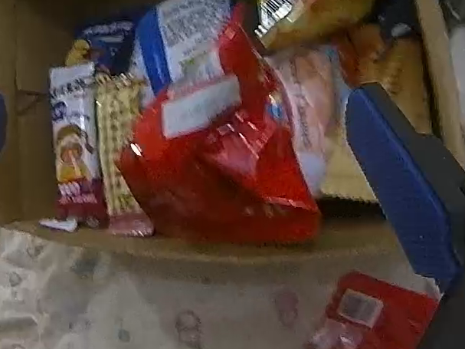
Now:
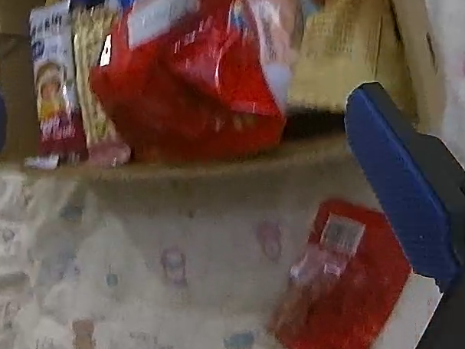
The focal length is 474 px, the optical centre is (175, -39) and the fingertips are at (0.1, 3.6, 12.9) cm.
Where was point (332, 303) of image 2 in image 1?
out of view
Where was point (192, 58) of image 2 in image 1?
[228, 150]
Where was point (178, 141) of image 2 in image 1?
[205, 224]
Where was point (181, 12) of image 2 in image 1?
[221, 107]
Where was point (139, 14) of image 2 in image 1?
[176, 105]
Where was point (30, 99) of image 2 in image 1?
[49, 158]
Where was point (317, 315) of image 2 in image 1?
out of view
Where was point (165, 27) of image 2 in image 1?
[204, 122]
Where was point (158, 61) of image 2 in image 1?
[193, 154]
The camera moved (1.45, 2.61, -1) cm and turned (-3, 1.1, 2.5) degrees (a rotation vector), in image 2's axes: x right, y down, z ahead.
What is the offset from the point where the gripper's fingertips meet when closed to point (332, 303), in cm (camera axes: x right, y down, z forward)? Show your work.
In image 1: out of view, so can't triangulate
Depth ≈ 19.0 cm
Right of the camera ≈ 8.2 cm
Down from the camera ≈ 17.9 cm
Offset = (right, down, depth) − fingertips = (8.2, 17.9, 19.0) − (0.1, 3.6, 12.9) = (8.1, 14.3, 6.1) cm
Would closing now pinch that exact spot? no
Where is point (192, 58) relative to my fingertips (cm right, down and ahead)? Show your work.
In image 1: (228, 150)
Lens distortion: too large to triangulate
Depth ≈ 19.9 cm
Right of the camera = (x − centre x) × depth ÷ focal length = (192 − 175) × 19.9 ÷ 474 = 0.7 cm
Down from the camera = (y − centre y) × depth ÷ focal length = (58 − (-39)) × 19.9 ÷ 474 = 4.1 cm
Offset = (right, down, depth) − fingertips = (0.7, 4.1, 19.9) − (0.1, 3.6, 12.9) = (0.6, 0.5, 7.0) cm
Would closing now pinch that exact spot? no
